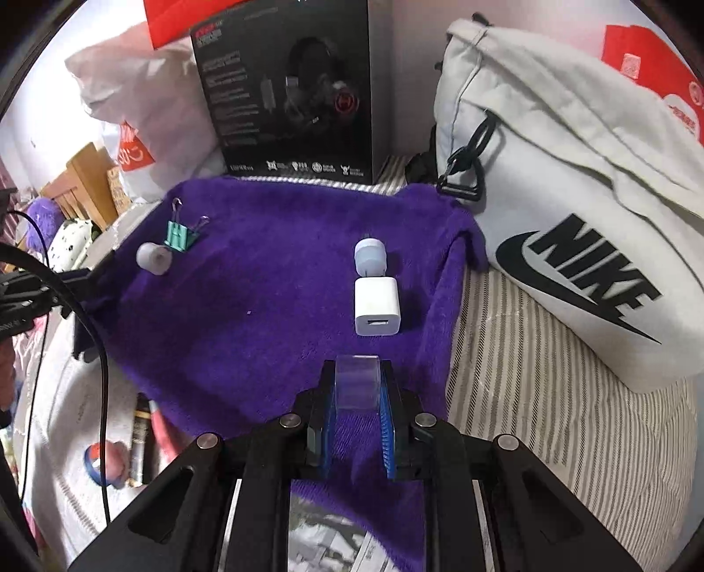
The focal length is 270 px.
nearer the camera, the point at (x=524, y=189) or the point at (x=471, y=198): The point at (x=524, y=189)
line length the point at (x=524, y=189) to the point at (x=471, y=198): 4.0 cm
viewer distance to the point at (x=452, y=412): 14.7 cm
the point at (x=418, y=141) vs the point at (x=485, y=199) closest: The point at (x=485, y=199)
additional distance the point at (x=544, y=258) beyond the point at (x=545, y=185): 2.4 cm
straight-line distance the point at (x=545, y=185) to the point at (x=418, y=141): 23.0 cm
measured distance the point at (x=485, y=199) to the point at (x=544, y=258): 5.6 cm
